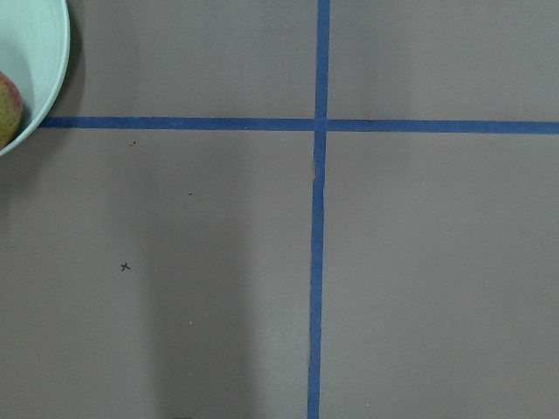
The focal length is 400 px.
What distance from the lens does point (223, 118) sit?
0.345 metres

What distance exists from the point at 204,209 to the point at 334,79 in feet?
0.512

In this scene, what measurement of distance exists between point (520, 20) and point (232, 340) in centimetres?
36.4

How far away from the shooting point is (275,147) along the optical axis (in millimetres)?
344

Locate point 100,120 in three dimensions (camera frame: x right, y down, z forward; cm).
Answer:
(-15.5, -7.6, 34.8)

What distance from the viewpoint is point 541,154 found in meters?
0.338

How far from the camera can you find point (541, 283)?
0.342m

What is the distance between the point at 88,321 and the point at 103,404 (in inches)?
2.98

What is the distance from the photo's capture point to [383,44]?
338 millimetres

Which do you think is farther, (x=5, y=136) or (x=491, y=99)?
(x=491, y=99)

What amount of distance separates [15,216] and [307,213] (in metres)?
0.256

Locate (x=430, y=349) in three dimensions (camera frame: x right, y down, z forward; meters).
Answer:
(0.129, 0.122, 0.347)

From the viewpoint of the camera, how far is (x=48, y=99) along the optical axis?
12.47 inches

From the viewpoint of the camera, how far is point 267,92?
1.124 ft

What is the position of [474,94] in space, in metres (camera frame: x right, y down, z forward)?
(0.162, -0.095, 0.337)

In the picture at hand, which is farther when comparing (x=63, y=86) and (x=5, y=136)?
(x=63, y=86)

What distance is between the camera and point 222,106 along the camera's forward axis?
34.4 centimetres

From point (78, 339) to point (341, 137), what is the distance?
290 millimetres

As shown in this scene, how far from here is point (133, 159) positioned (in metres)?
0.348

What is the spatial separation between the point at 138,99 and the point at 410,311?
29.6cm
